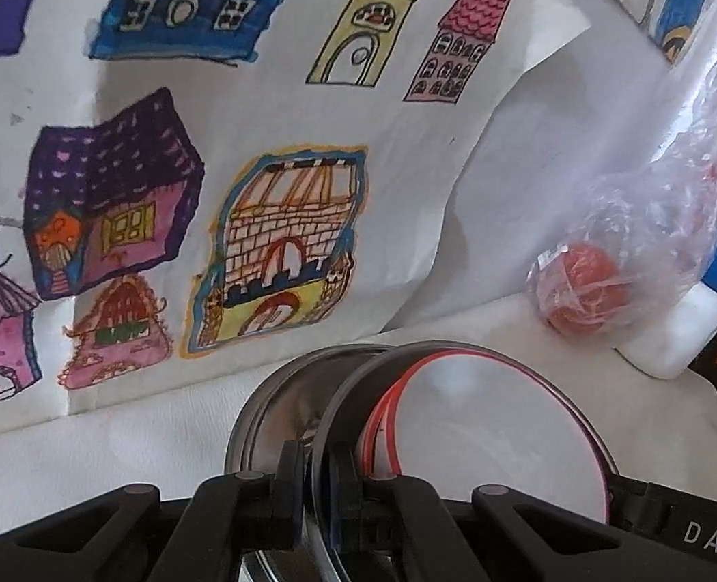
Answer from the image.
| depth reading for the white red-rimmed bowl near <486, 428> | 17.8 centimetres |
| more distant of the spot at pixel <13, 144> / the spot at pixel <156, 475> | The spot at pixel <156, 475> |
| depth to the spot at pixel <201, 274> | 19.1 centimetres |
| closest between the spot at pixel <608, 331> and the spot at pixel <125, 297> | The spot at pixel <125, 297> |
| the spot at pixel <319, 168> vs the spot at pixel <191, 533> closest | The spot at pixel <191, 533> |
